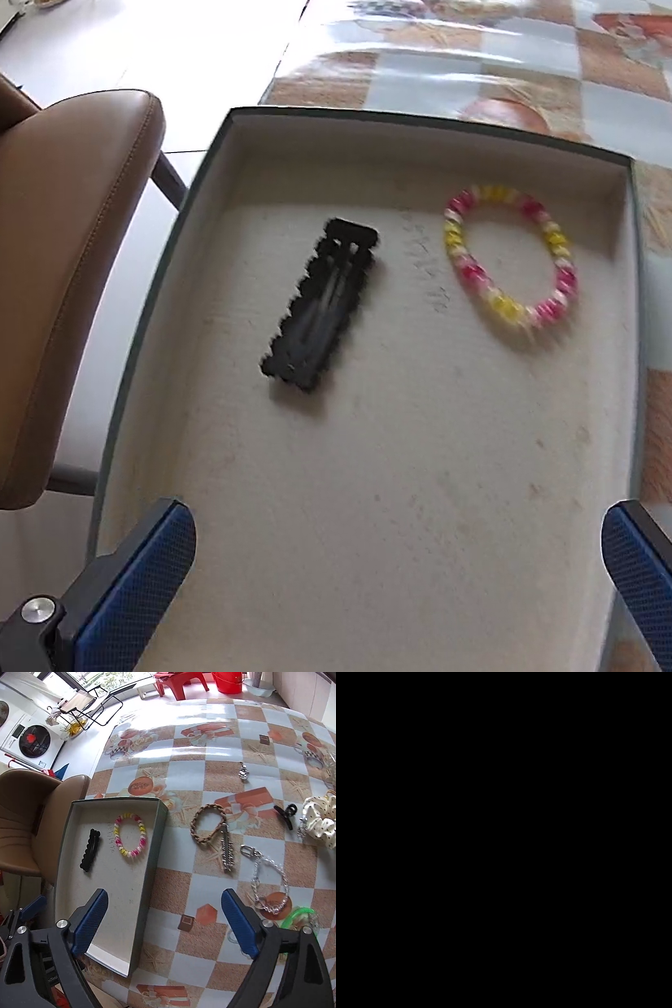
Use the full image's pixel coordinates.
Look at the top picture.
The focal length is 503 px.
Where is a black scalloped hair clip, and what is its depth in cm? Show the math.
Pixel: (324, 302)
Opposite edges: (286, 384), (361, 224)
Apparent span = √((361 - 286)² + (384 - 224)²) = 177 px
True span ≈ 8.1 cm
Distance = focal length × true span / apparent span = 503 × 8.1 / 177 = 23.0 cm
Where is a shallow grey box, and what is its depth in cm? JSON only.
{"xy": [633, 335], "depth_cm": 19.5}
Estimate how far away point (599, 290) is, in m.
0.228
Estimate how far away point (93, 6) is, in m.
1.238
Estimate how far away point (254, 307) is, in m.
0.230
